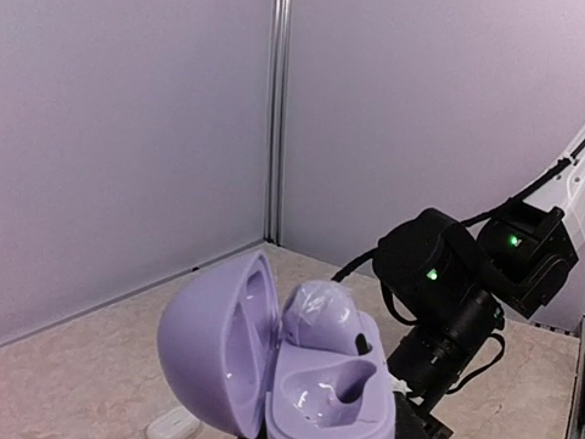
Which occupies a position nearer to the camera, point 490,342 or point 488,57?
point 490,342

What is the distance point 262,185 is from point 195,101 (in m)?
0.292

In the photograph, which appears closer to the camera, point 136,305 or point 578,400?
point 578,400

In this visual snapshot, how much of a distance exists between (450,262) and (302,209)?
74.0 centimetres

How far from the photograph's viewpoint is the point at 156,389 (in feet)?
1.663

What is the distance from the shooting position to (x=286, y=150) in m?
1.007

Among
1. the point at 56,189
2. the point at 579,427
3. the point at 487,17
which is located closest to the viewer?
the point at 579,427

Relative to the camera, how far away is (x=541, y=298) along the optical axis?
0.966ft

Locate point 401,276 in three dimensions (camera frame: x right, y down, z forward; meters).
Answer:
(0.074, 0.039, 0.286)

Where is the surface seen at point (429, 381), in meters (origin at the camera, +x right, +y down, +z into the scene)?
(0.102, 0.124, 0.299)

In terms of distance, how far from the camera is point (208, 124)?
33.03 inches

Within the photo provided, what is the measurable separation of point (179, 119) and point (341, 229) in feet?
1.404

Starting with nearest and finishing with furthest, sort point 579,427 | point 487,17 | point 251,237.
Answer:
point 579,427 < point 487,17 < point 251,237

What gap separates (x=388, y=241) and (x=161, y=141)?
1.861ft

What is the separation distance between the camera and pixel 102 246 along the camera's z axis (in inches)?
27.70

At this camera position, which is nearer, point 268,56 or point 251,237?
point 268,56

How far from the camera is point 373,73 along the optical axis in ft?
2.700

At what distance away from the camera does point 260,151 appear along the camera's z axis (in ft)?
3.236

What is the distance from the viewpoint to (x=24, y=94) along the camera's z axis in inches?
20.80

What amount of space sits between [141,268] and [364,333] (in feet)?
2.511

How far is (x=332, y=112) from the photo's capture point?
904 mm

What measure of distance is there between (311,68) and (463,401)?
72.9cm

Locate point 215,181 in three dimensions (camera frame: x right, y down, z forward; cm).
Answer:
(-16.2, -7.8, 89.5)
